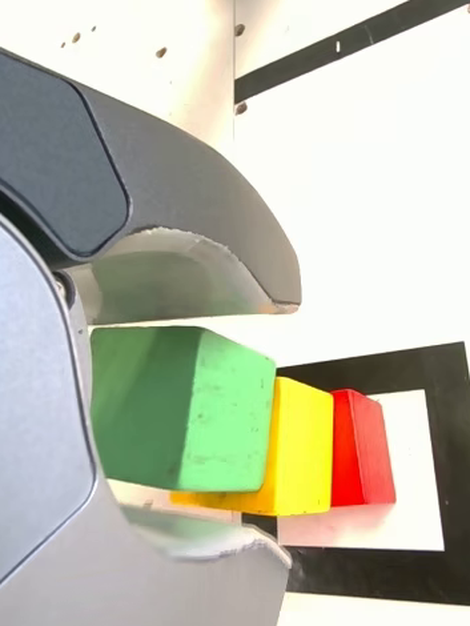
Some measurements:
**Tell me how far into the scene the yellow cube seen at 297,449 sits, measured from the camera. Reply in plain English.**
Maybe 162 millimeters.

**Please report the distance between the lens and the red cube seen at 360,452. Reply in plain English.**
I'd estimate 185 millimeters.

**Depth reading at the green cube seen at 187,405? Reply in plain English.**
Somewhere near 122 millimeters.

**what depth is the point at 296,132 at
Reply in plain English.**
It's about 291 millimeters away.

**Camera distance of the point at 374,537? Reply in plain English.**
208 millimeters.

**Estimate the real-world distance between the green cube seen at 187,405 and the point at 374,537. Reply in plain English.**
approx 130 millimeters

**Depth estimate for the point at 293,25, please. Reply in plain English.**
Roughly 316 millimeters.

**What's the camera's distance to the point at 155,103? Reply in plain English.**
364 millimeters.

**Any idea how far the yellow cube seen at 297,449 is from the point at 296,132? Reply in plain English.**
Close to 193 millimeters.

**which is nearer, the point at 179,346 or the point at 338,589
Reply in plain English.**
The point at 179,346 sits closer.

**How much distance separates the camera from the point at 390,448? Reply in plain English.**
The camera is 215 millimeters from the point at 390,448.

